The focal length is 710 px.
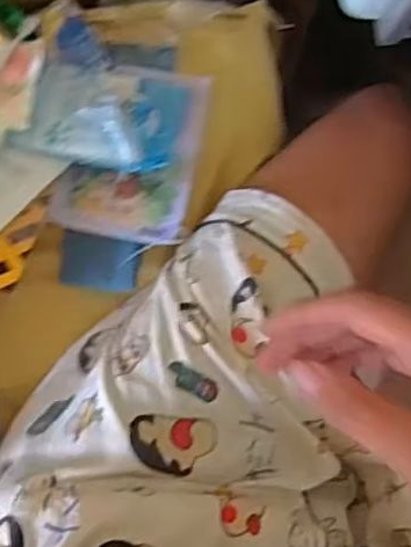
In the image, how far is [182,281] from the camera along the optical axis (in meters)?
0.549

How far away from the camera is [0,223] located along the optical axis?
0.550 meters

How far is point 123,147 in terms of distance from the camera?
560 millimetres

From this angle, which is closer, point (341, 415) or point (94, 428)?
point (341, 415)

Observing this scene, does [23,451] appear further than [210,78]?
No

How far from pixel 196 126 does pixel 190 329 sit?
18.1cm

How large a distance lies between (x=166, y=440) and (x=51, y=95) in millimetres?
289

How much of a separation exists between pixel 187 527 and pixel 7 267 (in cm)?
23.2

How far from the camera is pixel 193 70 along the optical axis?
0.608 meters

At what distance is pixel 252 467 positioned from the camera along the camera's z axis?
0.525 m

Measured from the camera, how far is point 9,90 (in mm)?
562

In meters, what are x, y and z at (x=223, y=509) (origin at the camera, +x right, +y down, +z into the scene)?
(0.010, 0.154, 0.482)

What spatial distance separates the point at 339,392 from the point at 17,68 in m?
0.390

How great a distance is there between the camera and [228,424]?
522 millimetres

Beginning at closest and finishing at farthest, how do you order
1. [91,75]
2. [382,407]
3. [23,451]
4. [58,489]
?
[382,407]
[58,489]
[23,451]
[91,75]

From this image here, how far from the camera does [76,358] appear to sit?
1.970 feet

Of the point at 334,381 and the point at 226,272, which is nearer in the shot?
the point at 334,381

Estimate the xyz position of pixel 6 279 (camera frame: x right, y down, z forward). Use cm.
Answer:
(-15.3, 0.4, 53.5)

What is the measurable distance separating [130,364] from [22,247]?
0.414ft

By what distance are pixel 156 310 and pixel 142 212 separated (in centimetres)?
9.7

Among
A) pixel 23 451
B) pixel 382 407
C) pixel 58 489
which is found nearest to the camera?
pixel 382 407

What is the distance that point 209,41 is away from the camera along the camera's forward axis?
2.006ft

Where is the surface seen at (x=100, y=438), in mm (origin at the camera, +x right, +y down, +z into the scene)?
(-76, 116, 508)
